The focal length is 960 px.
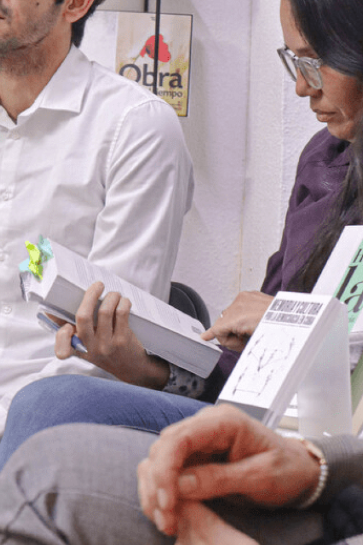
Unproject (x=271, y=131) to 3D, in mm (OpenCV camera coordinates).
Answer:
(241, -375, 2537)

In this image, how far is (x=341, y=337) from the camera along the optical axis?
1.03 m

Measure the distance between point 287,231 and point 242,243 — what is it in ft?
3.55

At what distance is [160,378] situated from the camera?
159 centimetres

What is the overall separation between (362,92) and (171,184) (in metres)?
0.44

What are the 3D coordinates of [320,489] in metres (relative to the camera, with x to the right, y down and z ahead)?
(0.12, 0.18, 0.82)

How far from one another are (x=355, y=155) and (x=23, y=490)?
0.91m

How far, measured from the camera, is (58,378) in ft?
4.02

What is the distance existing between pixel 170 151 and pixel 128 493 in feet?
3.71

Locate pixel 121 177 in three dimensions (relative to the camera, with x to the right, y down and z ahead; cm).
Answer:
(-11, -18, 181)

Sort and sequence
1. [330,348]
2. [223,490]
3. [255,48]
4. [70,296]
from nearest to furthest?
[223,490]
[330,348]
[70,296]
[255,48]

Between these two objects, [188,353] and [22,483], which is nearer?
[22,483]

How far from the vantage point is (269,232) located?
8.35 feet

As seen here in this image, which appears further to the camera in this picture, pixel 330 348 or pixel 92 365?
pixel 92 365

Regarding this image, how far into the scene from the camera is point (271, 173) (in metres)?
2.53

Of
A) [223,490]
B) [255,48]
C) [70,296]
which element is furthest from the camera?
[255,48]

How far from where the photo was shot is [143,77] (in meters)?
2.71

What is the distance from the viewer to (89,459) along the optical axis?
2.65ft

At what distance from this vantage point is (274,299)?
1.10 meters

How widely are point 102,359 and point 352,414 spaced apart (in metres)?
0.56

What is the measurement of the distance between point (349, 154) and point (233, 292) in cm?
122

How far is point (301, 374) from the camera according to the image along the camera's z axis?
3.19ft

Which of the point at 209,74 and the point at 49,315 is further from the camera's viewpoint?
the point at 209,74
